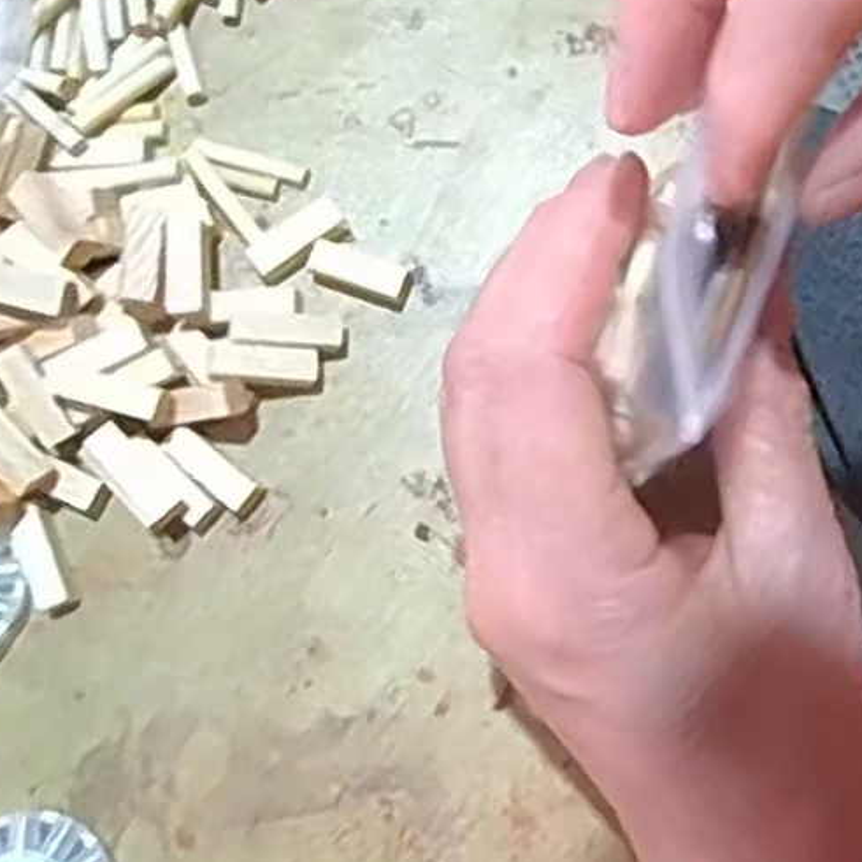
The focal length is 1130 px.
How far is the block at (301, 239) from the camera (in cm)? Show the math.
Endpoints: (254, 270), (337, 208)
Actual span ≈ 2.6 cm
Apparent span = √((337 − 254)² + (270 − 208)²) = 104 px
Depth = focal length × actual span / apparent span = 1130 × 2.6 / 104 = 28.2 cm
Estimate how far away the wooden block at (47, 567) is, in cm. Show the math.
Endpoints: (25, 505), (66, 613)
Actual span ≈ 2.7 cm
Apparent span = √((66 − 25)² + (613 − 505)²) = 116 px
Depth = focal length × actual span / apparent span = 1130 × 2.7 / 116 = 26.3 cm
